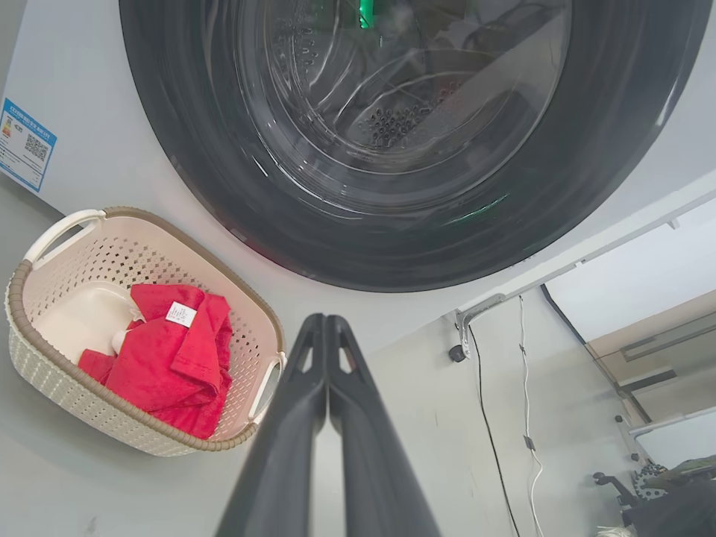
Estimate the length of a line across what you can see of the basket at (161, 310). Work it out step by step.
Actual size: about 23.2 cm
Edges: (87, 422), (203, 248)
Size in the image = sqrt((203 - 87)^2 + (422 - 248)^2) = 209 px
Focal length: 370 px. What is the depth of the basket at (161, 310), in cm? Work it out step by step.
Depth = focal length * actual size / size in the image = 370 * 23.2 / 209 = 41.1 cm
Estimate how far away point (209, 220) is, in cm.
44.9
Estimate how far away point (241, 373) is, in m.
0.52
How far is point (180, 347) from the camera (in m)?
0.42
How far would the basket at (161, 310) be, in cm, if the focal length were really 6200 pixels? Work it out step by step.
Depth = focal length * actual size / size in the image = 6200 * 23.2 / 209 = 688.2 cm
